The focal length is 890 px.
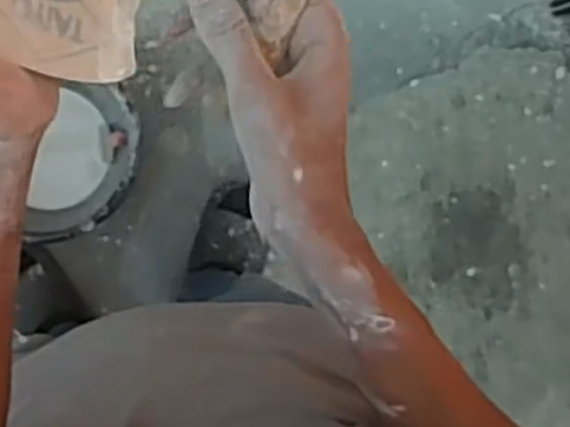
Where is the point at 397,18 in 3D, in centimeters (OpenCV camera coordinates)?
(19.0, -34.0, 157.9)

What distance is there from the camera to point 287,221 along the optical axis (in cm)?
42.0

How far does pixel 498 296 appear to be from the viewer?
1.61 meters

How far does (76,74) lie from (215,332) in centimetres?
25.7

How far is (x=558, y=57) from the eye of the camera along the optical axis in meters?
1.60

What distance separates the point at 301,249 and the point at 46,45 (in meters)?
0.15

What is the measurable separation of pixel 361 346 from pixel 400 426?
0.158 feet

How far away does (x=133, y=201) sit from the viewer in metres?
1.46

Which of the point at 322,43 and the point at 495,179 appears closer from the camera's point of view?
the point at 322,43

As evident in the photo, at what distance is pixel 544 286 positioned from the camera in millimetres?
1635

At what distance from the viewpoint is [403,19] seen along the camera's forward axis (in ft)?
5.19

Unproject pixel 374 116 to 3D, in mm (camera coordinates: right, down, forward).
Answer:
(148, -166, 1544)

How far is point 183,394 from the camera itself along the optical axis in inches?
19.89

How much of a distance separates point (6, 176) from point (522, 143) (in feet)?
4.39

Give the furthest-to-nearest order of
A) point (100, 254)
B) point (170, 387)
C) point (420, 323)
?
point (100, 254)
point (170, 387)
point (420, 323)

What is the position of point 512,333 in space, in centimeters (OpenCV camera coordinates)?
(38.9, 20.7, 162.2)

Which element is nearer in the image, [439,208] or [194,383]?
[194,383]

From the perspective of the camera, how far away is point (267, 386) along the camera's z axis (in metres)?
0.52

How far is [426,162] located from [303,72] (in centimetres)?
117.9

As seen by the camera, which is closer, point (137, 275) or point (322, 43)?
point (322, 43)

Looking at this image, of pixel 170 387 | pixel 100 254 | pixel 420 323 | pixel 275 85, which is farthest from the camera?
pixel 100 254

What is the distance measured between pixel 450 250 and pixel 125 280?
0.56 metres

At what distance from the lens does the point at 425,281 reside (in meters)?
1.58
